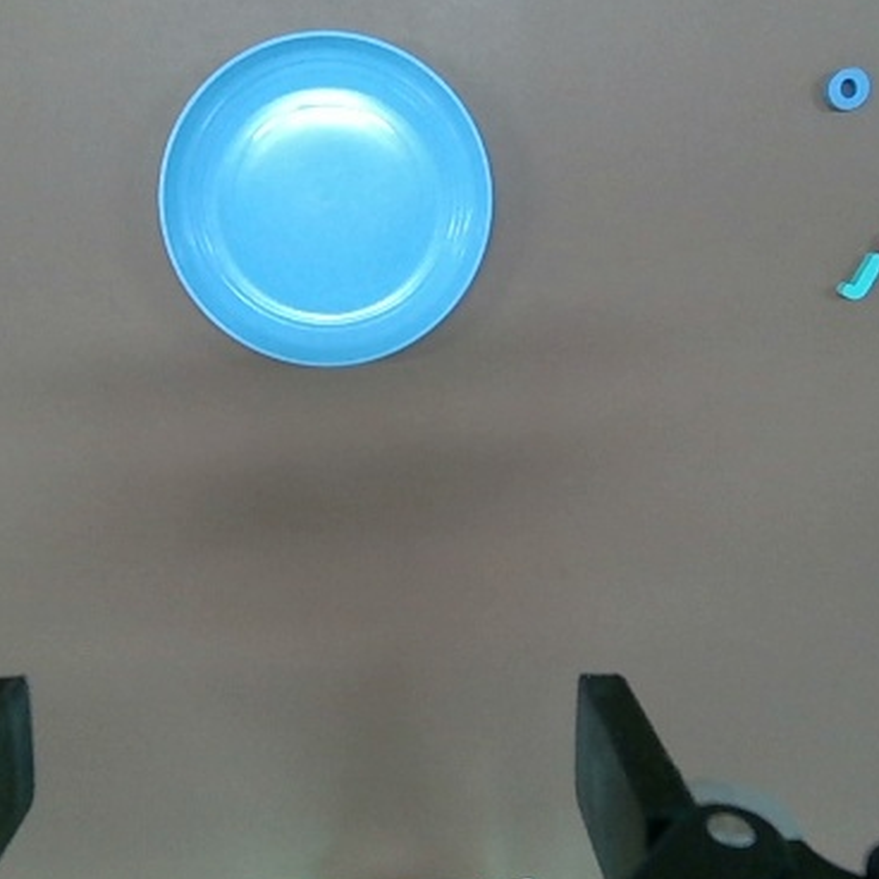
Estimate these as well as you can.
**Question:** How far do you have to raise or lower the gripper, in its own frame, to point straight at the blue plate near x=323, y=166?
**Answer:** 5.3 inches up

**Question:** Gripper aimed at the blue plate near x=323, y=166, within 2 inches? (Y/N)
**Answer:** N

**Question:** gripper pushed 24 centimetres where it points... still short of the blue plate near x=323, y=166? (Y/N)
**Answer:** Y

